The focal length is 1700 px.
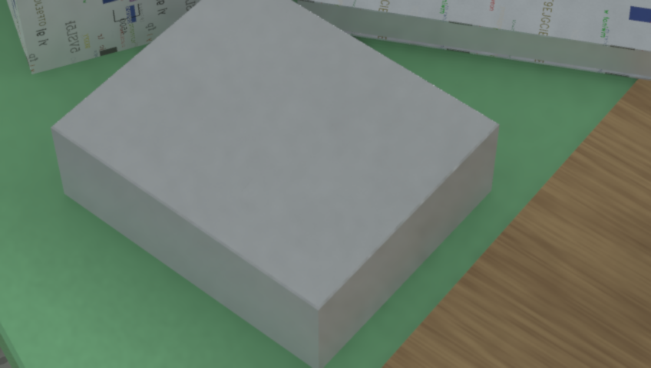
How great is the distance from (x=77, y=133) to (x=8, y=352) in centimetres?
9.9

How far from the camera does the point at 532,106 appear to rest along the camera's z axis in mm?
800

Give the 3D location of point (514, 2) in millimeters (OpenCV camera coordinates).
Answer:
(90, -87, 810)

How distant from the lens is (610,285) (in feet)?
2.414

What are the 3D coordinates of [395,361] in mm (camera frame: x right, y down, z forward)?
(29, 75, 713)

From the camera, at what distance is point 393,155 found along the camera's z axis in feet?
2.362

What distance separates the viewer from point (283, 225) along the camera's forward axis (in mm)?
698

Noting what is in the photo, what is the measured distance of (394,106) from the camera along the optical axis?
0.736 meters

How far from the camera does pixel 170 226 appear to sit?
0.715m

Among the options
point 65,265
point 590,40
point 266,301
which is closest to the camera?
point 266,301

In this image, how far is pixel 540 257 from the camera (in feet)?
2.443

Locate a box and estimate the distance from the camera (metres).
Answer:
[277, 166], 0.716 metres

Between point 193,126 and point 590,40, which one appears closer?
point 193,126

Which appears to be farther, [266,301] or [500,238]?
[500,238]

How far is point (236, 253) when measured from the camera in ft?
2.263

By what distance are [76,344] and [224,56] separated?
14.3 centimetres

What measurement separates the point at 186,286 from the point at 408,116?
0.399 ft
